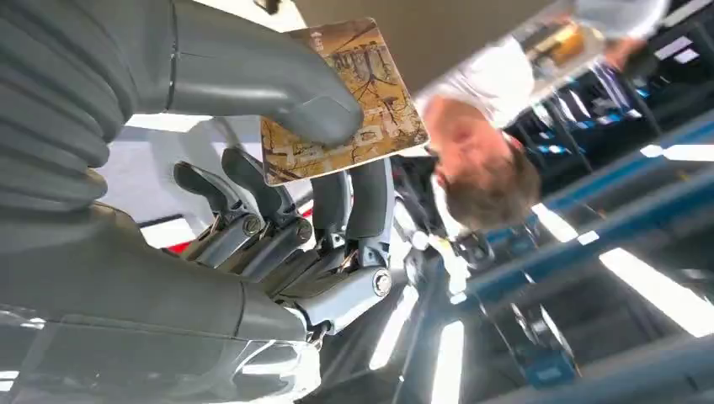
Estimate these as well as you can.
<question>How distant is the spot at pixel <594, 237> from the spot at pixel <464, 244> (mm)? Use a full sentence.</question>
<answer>The estimated distance from the spot at pixel <594, 237> to the spot at pixel <464, 244> is 1993 millimetres.</answer>
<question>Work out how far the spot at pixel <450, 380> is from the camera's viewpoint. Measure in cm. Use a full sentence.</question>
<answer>Seen from the camera, the spot at pixel <450, 380> lies at a depth of 293 centimetres.</answer>
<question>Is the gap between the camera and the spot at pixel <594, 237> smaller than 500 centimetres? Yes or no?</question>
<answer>yes</answer>
